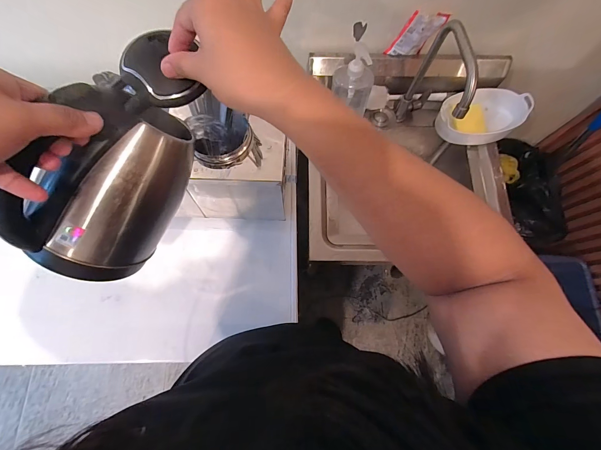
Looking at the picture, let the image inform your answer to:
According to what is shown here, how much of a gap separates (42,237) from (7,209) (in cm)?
5.4

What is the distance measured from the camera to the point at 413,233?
243mm

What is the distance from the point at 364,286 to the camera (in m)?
1.41

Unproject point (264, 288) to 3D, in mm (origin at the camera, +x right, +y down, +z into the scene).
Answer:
(-75, 135, 615)

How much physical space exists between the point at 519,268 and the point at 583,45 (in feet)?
2.90

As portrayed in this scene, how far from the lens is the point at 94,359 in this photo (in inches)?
23.51

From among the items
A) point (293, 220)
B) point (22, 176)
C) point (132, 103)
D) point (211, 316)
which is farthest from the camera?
point (293, 220)

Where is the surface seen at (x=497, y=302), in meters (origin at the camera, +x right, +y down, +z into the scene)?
(0.150, 0.059, 0.221)

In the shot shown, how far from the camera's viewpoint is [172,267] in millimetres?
614

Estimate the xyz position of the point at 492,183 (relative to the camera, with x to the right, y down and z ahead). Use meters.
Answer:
(0.483, -0.106, 0.733)

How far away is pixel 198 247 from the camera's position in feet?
2.08

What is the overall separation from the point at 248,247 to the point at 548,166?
107.9cm

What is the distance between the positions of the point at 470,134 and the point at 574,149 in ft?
1.59

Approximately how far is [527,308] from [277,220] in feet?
1.61

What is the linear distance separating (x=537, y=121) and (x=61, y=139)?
135.8cm

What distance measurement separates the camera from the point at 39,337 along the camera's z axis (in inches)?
23.61

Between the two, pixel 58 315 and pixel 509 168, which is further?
pixel 509 168

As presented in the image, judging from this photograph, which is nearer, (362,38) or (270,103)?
(270,103)

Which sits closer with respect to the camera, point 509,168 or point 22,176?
point 22,176

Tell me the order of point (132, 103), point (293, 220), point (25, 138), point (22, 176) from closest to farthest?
1. point (25, 138)
2. point (22, 176)
3. point (132, 103)
4. point (293, 220)

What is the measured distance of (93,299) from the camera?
0.61 meters

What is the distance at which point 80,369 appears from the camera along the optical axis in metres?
1.32

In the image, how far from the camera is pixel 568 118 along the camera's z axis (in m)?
0.96
